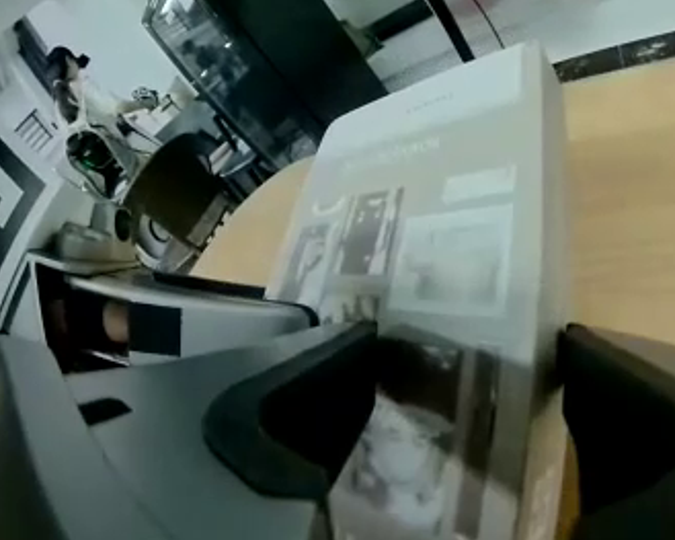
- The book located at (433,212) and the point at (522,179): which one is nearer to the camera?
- the point at (522,179)
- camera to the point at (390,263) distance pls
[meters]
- approximately 0.113 meters
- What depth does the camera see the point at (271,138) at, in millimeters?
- approximately 1053 millimeters
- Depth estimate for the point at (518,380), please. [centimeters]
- approximately 7.3 centimeters
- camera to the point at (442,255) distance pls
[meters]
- approximately 0.098 meters
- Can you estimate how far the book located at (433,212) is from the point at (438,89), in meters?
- approximately 0.058 meters
